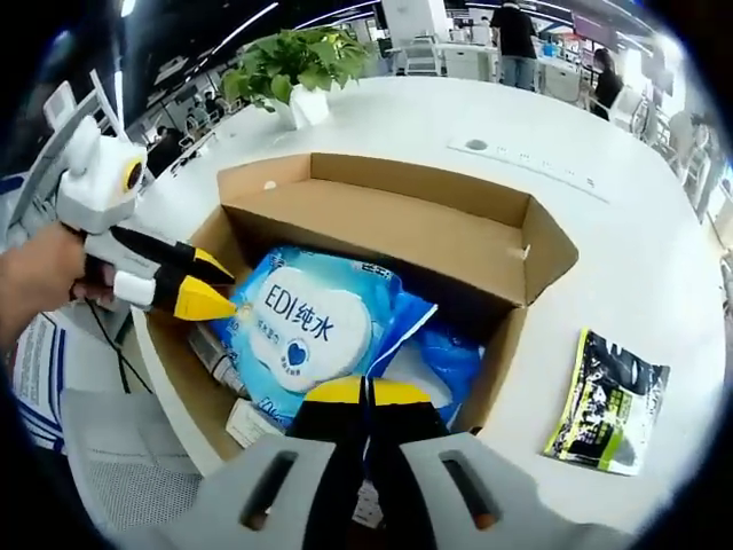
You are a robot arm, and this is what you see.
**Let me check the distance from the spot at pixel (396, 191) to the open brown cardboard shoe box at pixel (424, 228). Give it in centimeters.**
11.3

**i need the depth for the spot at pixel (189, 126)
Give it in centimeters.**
389.1

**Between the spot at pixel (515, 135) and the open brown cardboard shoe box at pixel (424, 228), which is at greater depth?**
spot at pixel (515, 135)

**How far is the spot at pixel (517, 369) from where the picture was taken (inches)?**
6.1

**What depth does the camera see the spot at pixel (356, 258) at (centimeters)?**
15.5

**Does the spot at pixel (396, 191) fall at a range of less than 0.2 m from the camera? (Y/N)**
N

